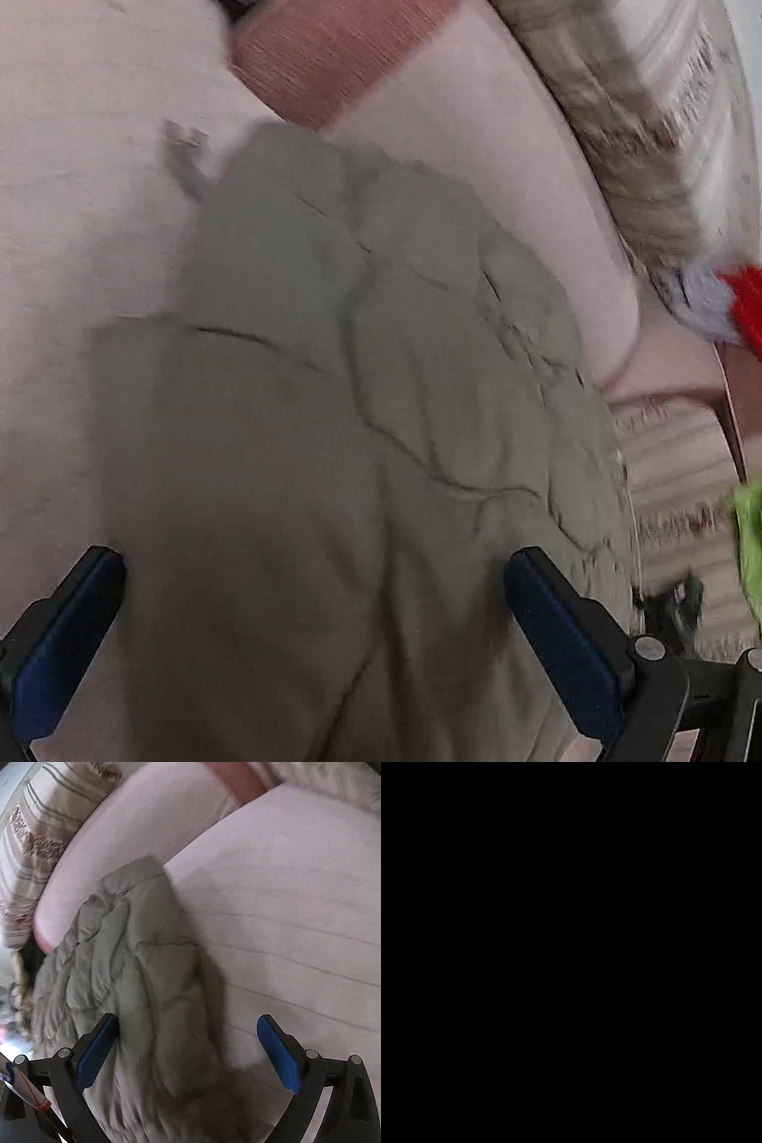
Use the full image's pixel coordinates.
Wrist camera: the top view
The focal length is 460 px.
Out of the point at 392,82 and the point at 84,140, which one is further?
the point at 392,82

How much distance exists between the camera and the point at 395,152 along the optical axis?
36.9cm

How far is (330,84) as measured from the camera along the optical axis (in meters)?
0.32

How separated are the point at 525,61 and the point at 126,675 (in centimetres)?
54.6

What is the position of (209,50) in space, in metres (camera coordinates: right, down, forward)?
(-0.109, -0.235, 0.243)

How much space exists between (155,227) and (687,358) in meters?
1.01

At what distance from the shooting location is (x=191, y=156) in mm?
196

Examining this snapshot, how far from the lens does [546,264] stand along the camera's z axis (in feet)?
1.67

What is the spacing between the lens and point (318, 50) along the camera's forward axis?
300 millimetres

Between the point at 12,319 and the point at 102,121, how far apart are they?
108 mm

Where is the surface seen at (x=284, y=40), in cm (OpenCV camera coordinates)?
(-6.6, -28.5, 29.6)

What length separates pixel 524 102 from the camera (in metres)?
0.38

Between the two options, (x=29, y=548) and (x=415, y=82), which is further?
(x=415, y=82)

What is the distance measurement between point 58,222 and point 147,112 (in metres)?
0.10

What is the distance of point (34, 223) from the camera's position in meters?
0.11

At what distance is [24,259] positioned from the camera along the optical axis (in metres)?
0.11

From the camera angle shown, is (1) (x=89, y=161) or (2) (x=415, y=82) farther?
(2) (x=415, y=82)
